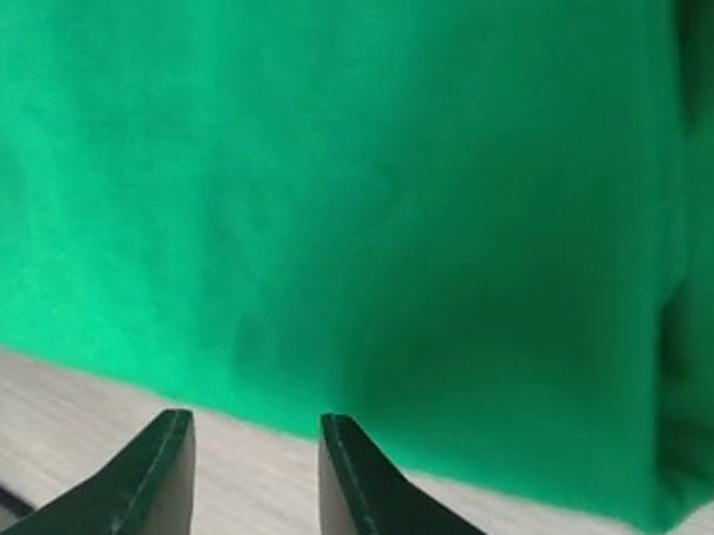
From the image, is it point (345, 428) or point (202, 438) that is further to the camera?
point (202, 438)

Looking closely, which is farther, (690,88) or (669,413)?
(669,413)

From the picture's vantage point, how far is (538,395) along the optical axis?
14.5 centimetres

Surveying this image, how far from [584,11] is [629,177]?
25 millimetres

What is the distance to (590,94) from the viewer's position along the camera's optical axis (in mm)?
123

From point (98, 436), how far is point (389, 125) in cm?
20.5

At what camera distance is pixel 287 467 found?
0.793 feet

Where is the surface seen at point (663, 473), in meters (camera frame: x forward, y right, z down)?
(0.146, 0.053, 0.036)

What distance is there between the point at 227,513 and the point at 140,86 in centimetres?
16.5

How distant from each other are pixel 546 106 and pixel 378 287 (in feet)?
0.146

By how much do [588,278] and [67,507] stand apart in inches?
3.42

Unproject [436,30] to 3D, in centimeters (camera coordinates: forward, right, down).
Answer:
(12.8, 1.2, -3.6)

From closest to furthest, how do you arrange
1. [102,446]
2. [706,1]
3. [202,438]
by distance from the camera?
1. [706,1]
2. [202,438]
3. [102,446]

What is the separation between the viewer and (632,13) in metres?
0.116

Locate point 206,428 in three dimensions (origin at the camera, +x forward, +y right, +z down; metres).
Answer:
(0.254, -0.048, 0.051)

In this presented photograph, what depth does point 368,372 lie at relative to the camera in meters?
0.160

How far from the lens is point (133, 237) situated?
6.93 inches

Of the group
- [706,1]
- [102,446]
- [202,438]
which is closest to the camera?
[706,1]

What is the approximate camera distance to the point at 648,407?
0.449 feet

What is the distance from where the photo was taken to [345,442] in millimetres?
121

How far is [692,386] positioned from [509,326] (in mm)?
32

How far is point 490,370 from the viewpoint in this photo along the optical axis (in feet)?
0.485

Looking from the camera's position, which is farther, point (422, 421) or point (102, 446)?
point (102, 446)
